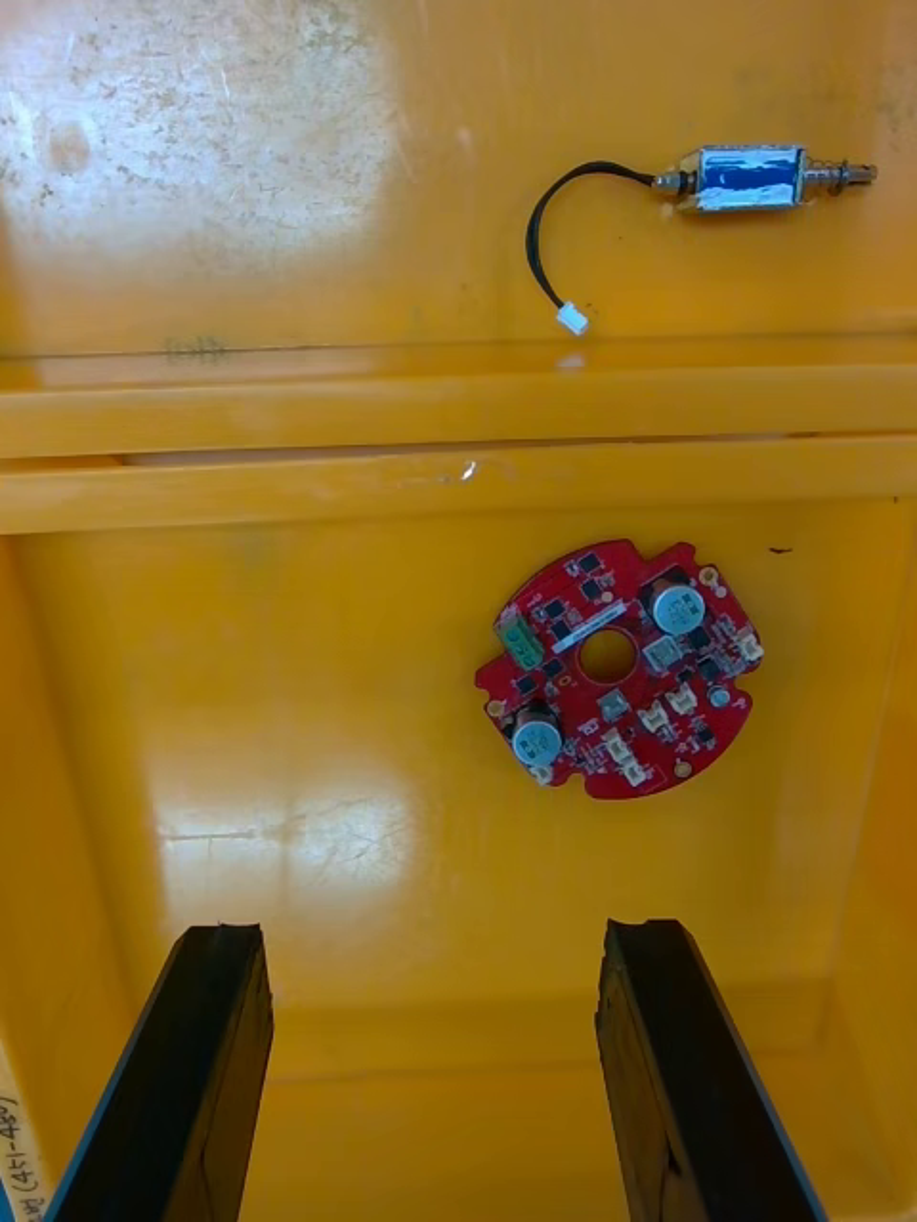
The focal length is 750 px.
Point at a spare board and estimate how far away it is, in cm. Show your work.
Position in the image: (619, 669)
Edges: (508, 746), (733, 595)
Apparent span = sqrt((733 - 508)^2 + (746 - 595)^2) = 271 px
Actual span: about 9.0 cm
Distance = focal length * actual span / apparent span = 750 * 9.0 / 271 = 24.9 cm
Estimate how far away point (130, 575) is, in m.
0.249
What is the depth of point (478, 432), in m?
0.172
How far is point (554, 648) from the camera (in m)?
0.254
